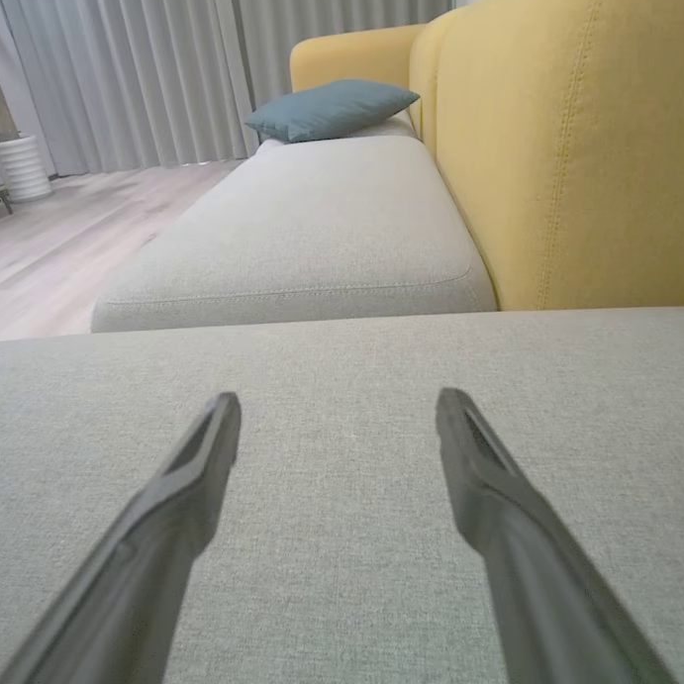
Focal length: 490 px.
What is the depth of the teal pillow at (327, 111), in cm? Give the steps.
Physical size ≈ 53.6 cm
Edges: (257, 131), (406, 89)
Apparent size = √((406 − 257)² + (131 − 89)²) = 155 px
Distance from the camera = focal length × physical size ÷ apparent size = 490 × 53.6 ÷ 155 = 169.4 cm
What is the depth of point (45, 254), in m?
2.067
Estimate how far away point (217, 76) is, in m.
3.411
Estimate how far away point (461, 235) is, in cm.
72.0
